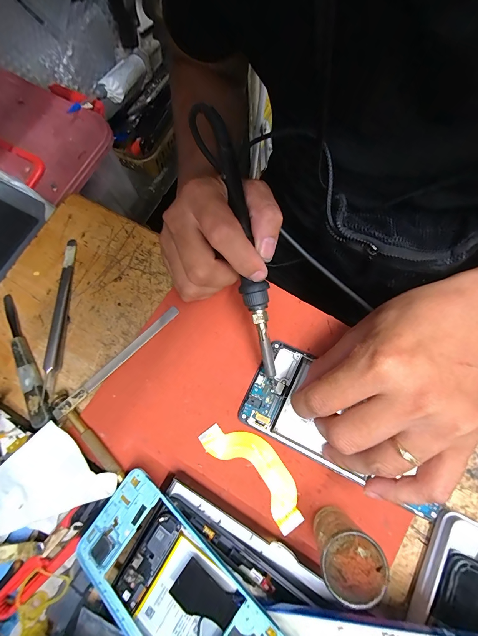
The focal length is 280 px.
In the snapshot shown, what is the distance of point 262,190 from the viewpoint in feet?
0.696

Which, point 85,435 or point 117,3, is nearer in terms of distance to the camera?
point 85,435

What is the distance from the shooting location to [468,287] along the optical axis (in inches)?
6.91

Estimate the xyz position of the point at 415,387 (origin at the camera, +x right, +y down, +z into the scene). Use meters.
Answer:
(0.090, 0.035, 0.143)

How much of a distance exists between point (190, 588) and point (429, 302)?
0.755 ft

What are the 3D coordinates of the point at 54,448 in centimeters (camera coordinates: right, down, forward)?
(-14.2, 10.1, 21.7)

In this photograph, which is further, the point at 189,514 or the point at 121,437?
the point at 121,437

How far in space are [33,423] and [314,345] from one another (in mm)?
241

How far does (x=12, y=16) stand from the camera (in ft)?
1.170

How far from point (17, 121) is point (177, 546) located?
0.508m

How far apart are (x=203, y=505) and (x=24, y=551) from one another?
12.9cm

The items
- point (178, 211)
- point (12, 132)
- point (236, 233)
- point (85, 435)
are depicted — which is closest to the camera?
point (236, 233)

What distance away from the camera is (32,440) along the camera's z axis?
8.38 inches

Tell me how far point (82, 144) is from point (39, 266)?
0.187m

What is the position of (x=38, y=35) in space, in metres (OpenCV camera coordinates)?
(-0.276, -0.389, 0.388)

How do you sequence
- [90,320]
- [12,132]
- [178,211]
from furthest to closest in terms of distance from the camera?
[12,132]
[90,320]
[178,211]

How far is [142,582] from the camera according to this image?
0.192 metres

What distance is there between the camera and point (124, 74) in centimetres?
39.6

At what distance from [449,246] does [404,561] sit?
0.275m

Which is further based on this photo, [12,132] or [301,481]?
[12,132]

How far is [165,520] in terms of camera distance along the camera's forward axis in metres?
0.200

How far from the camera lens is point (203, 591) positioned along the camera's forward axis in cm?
17.4

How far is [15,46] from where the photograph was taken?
0.374 meters
